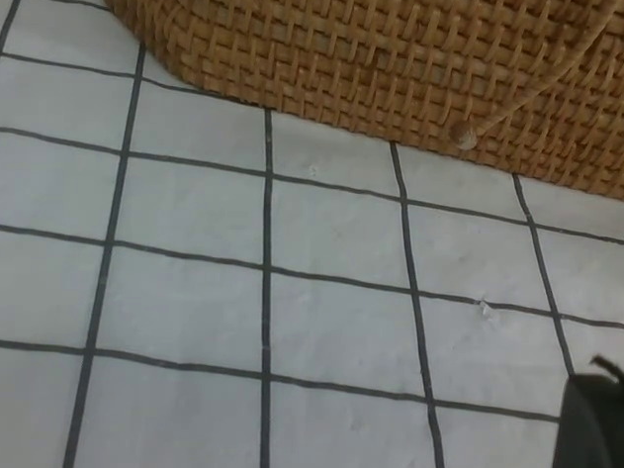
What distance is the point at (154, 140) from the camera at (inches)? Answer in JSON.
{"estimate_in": 11.2}

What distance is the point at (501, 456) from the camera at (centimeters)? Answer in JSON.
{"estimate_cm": 24.1}

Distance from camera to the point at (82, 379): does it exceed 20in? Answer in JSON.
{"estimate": false}

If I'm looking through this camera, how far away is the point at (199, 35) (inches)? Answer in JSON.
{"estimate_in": 11.4}

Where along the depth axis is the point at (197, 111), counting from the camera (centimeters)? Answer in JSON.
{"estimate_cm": 30.0}

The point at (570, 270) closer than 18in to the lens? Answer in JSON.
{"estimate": true}

